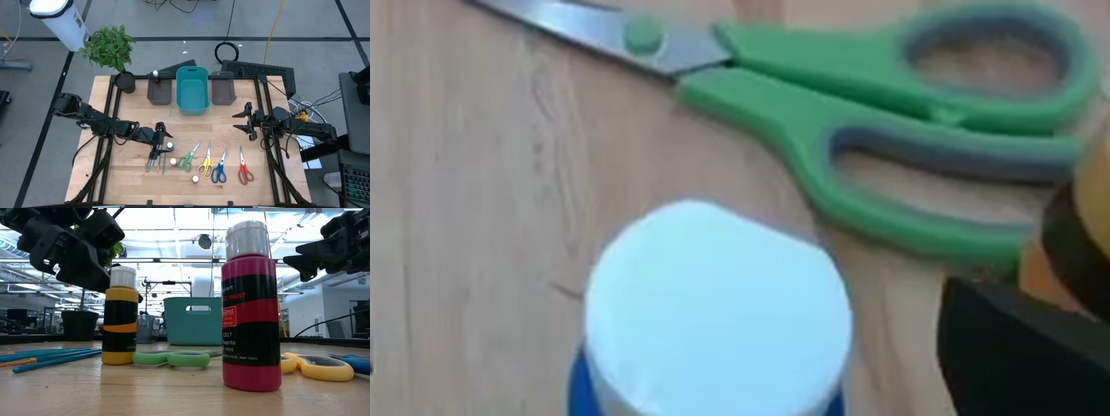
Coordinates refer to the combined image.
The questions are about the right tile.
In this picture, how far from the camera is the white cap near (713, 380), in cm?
9.2 cm
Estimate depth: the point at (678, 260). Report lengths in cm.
9.7 cm
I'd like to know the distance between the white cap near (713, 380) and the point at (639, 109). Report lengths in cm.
14.5 cm
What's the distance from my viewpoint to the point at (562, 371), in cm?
19.2 cm
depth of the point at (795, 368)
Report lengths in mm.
94 mm
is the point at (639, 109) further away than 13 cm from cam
Yes
